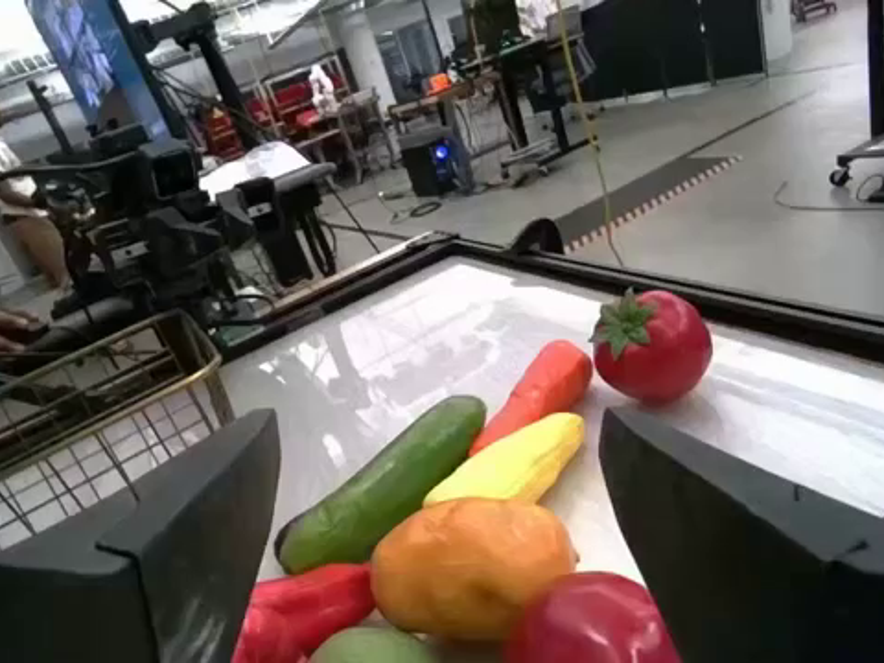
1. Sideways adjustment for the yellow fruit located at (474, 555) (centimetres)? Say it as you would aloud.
Right: three centimetres.
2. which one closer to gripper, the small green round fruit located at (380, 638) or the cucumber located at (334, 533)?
The small green round fruit.
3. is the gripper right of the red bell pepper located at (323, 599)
Yes.
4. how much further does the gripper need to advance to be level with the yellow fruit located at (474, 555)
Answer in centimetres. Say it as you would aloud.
Eleven centimetres.
